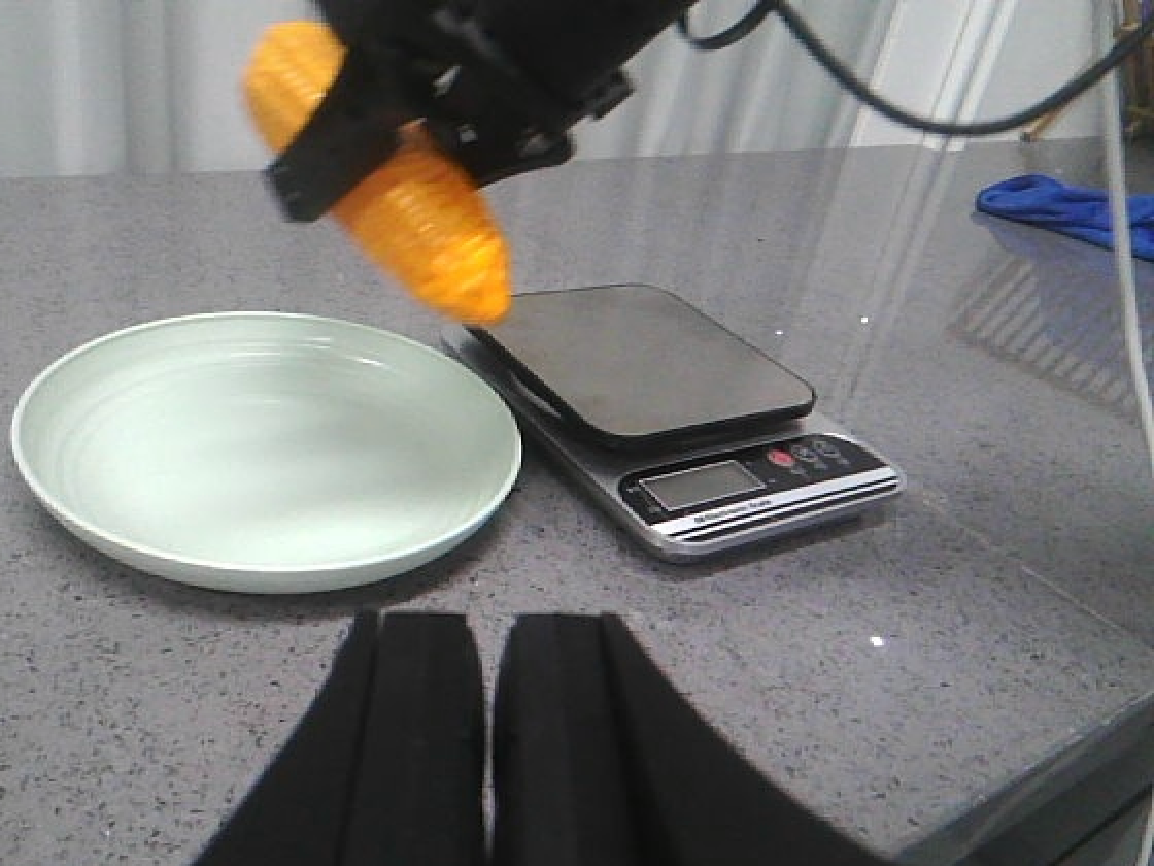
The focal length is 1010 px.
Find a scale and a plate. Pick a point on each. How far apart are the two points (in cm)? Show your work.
Scale: pixel (693, 438), depth ≈ 44.3 cm
Plate: pixel (231, 452), depth ≈ 42.2 cm
Gap across the image ≈ 19.7 cm
Depth gap = 44.3 - 42.2 = 2.1 cm
Straight-line distance = √(gap across the image² + depth gap²) = √(19.7² + 2.1²) = 19.8 cm
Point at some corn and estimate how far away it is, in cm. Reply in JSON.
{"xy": [419, 217], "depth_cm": 33.2}
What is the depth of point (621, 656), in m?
0.103
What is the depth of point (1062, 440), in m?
0.558
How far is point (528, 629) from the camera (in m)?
0.110
